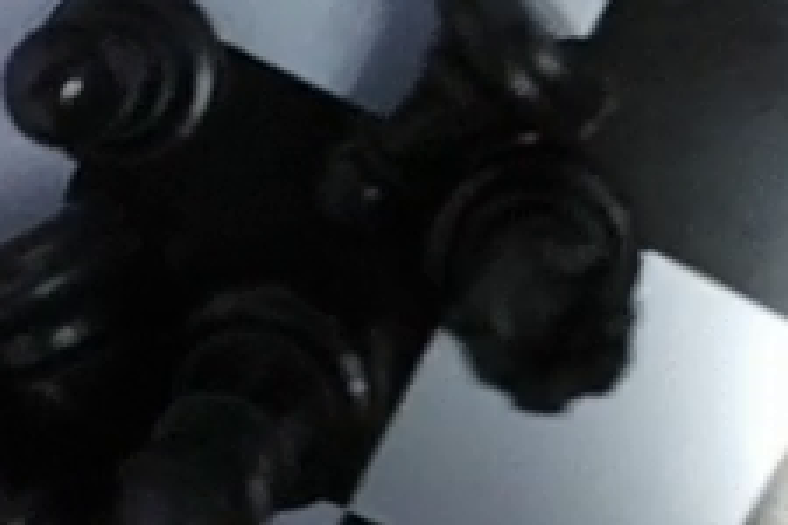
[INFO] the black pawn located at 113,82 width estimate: 15 millimeters
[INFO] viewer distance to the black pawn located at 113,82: 84 millimeters
